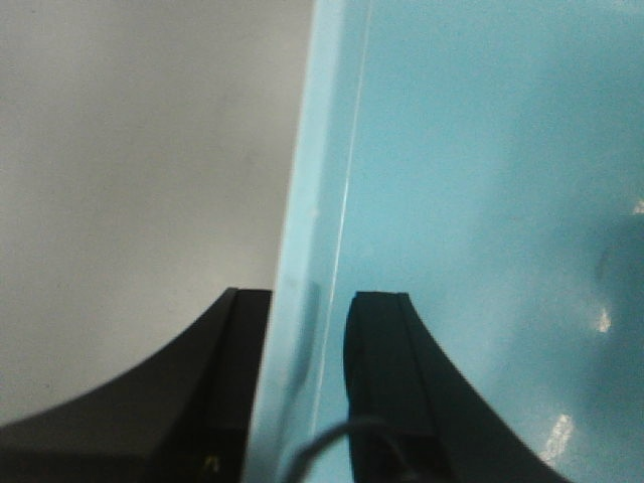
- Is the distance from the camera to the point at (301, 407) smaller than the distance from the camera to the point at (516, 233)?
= Yep
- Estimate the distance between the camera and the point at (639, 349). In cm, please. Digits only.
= 19.7
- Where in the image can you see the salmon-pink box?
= No salmon-pink box in view
